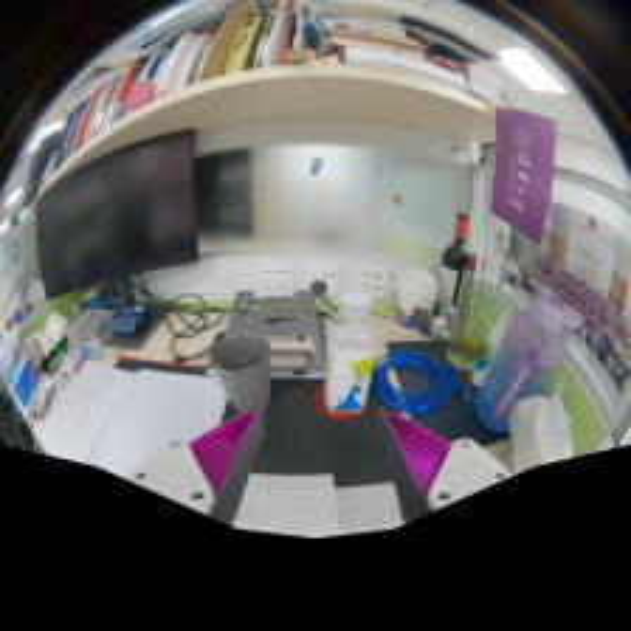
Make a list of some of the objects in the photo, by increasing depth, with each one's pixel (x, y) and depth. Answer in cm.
1. white paper sheet: [364, 508]; 20.9 cm
2. white paper sheet: [297, 505]; 21.3 cm
3. clear plastic bottle: [353, 342]; 27.5 cm
4. black desk mat: [297, 440]; 30.1 cm
5. black desk mat: [457, 418]; 31.8 cm
6. white paper sheet: [159, 409]; 31.8 cm
7. red round coaster: [319, 404]; 35.9 cm
8. gray cup: [240, 361]; 36.0 cm
9. blue coiled cable: [443, 381]; 38.9 cm
10. clear plastic bottle: [466, 342]; 42.4 cm
11. dark wine bottle: [454, 257]; 48.1 cm
12. gray laptop stand: [285, 316]; 51.4 cm

